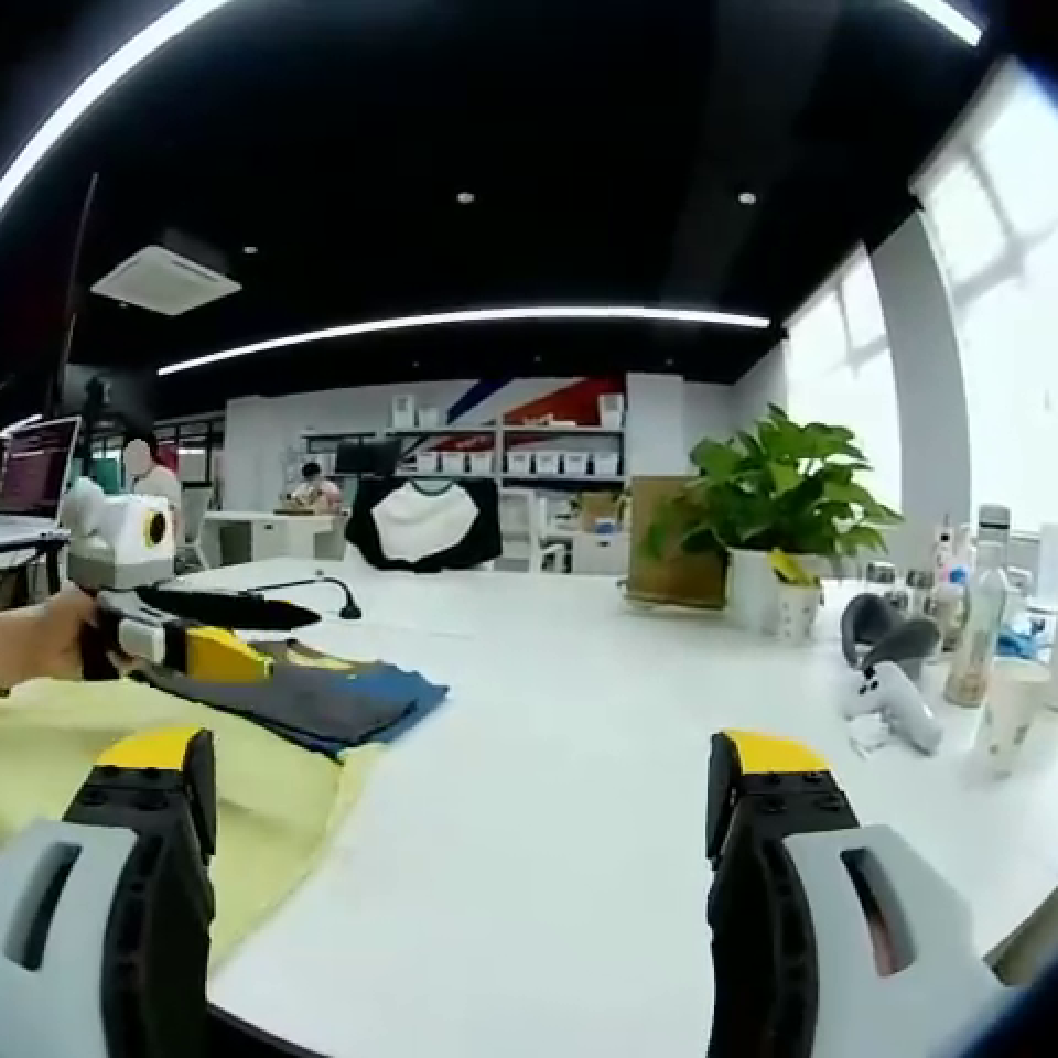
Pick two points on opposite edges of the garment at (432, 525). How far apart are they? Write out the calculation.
Physical size ≈ 45.6 cm
Endpoints: (349, 524), (499, 527)
Apparent size = sqrt((499 - 349)^2 + (527 - 524)^2) = 150 px
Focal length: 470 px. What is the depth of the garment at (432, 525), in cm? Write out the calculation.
Distance = focal length * physical size / apparent size = 470 * 45.6 / 150 = 142.9 cm
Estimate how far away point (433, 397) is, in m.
5.594
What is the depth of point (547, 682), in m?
0.475
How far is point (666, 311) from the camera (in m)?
3.384
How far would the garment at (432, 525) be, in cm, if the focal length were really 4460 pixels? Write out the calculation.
Distance = focal length * physical size / apparent size = 4460 * 45.6 / 150 = 1355.8 cm
